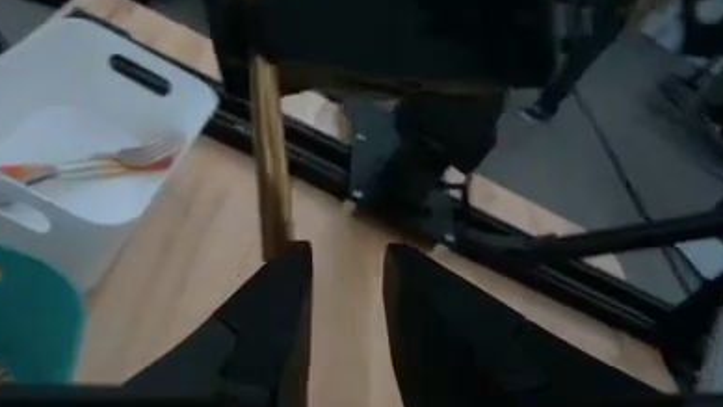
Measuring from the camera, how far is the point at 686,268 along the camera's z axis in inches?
113.31

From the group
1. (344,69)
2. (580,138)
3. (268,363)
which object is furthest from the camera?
(580,138)

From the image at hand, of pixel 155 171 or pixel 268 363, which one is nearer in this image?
pixel 268 363

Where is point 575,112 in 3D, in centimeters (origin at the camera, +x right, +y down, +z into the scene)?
(136.4, -59.2, 399.3)

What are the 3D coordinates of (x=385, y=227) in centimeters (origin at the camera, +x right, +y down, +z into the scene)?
(2.3, 2.4, 61.8)

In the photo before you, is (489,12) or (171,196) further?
(171,196)

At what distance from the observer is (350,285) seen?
1.737ft

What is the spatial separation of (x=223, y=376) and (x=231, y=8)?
0.083 m

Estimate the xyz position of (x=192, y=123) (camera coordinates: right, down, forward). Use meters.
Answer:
(-0.139, -0.065, 0.478)

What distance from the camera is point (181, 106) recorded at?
48.4 centimetres

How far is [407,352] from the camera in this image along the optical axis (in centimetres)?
9.3

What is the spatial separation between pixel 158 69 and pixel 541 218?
1.749 ft

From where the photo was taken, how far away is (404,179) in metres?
0.607

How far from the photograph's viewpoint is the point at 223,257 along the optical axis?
0.474 m

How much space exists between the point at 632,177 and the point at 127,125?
3566 millimetres

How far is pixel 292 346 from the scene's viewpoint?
69 mm

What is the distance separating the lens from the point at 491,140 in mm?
577

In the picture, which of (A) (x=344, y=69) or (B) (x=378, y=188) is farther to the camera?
(B) (x=378, y=188)

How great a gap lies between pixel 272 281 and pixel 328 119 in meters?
0.616

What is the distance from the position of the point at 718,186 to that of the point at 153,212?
4.673m

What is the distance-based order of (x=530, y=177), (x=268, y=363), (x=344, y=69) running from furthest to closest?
(x=530, y=177), (x=344, y=69), (x=268, y=363)

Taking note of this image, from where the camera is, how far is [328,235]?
561 mm

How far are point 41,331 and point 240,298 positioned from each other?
27.6cm
